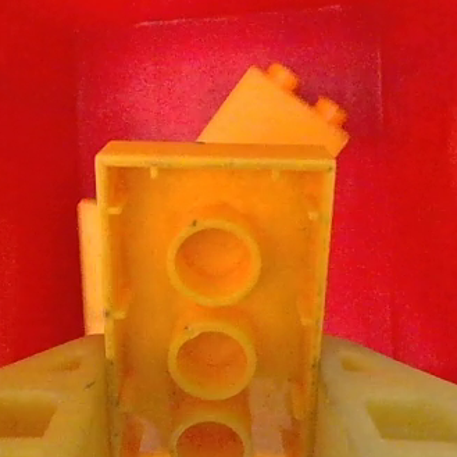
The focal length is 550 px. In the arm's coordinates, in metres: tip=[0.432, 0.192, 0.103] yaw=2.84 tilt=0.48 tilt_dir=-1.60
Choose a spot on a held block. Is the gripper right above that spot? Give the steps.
Held block: at (214, 310)
Spot straight below the gripper: (212, 364)
Offset right in the image ≈ 0.002 m
Offset up in the image ≈ 0.013 m
Image right, in the arm's axes = (cos(yaw), sin(yaw)) = (cos(2.84), sin(2.84)) = (-0.955, 0.297)
Image up, in the arm's axes = (-sin(yaw), cos(yaw)) = (-0.297, -0.955)
Move = offset right · image right + offset up · image up = 0.002 · (-0.955, 0.297) + 0.013 · (-0.297, -0.955) = (-0.006, -0.012) m
New position = tip + move = (0.432, 0.192) + (-0.006, -0.012) = (0.426, 0.180) m
Distance to move = √((-0.006)² + (-0.012)²) = 0.013 m
Lined up (within 0.02 m)? 0.013 < 0.02, so yes
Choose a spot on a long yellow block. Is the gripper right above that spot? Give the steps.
Long yellow block: at (214, 281)
Spot straight below the gripper: (212, 364)
Offset right in the image ≈ 0.003 m
Offset up in the image ≈ 0.018 m
Image right, in the arm's axes = (cos(yaw), sin(yaw)) = (cos(2.84), sin(2.84)) = (-0.955, 0.297)
Image up, in the arm's axes = (-sin(yaw), cos(yaw)) = (-0.297, -0.955)
Move = offset right · image right + offset up · image up = 0.003 · (-0.955, 0.297) + 0.018 · (-0.297, -0.955) = (-0.008, -0.016) m
New position = tip + move = (0.432, 0.192) + (-0.008, -0.016) = (0.424, 0.176) m
Distance to move = √((-0.008)² + (-0.016)²) = 0.018 m
Lined up (within 0.02 m)? 0.018 < 0.02, so yes
